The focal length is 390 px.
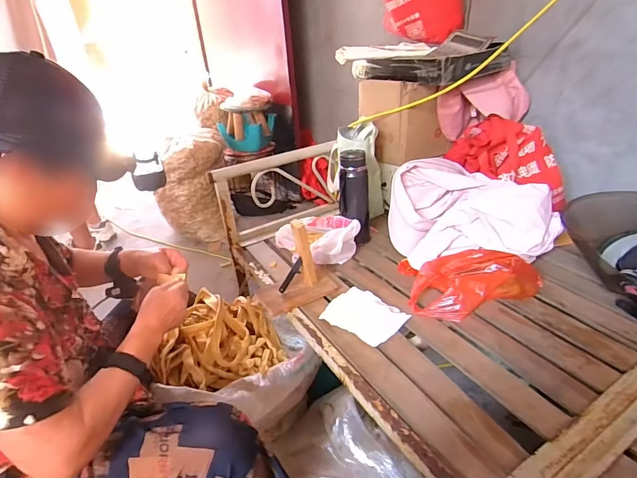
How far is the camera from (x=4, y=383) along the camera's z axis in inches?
17.59

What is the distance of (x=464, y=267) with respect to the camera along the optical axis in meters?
0.84

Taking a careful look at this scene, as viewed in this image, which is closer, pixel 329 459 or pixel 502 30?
pixel 329 459

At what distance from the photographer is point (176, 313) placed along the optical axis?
665 mm

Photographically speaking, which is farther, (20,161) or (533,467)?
(533,467)

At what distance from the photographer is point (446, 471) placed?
21.14 inches

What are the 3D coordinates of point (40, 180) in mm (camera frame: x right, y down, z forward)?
(-359, -76, 500)

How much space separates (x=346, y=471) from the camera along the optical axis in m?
0.75

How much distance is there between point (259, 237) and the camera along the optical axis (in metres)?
1.15

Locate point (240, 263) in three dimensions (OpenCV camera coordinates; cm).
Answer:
(-22.5, 7.0, 112.1)

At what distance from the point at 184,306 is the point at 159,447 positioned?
0.23 metres

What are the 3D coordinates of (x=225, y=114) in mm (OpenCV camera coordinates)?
(-506, -681, 2119)

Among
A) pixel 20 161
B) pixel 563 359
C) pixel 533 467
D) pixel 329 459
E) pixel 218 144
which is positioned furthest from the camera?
pixel 218 144

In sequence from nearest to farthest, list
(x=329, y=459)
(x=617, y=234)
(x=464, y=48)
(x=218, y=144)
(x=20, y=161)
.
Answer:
(x=20, y=161) → (x=329, y=459) → (x=617, y=234) → (x=464, y=48) → (x=218, y=144)

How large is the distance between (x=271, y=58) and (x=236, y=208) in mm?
800

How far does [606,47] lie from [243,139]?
59.95 inches

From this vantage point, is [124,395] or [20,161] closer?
[20,161]

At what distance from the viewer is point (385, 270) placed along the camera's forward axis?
38.15 inches

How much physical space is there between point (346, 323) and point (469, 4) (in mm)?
1013

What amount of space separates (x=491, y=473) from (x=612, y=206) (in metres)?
0.64

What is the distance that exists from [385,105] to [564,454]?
0.88 meters

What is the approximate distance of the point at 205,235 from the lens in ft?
6.00

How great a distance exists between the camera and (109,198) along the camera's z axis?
7.376ft
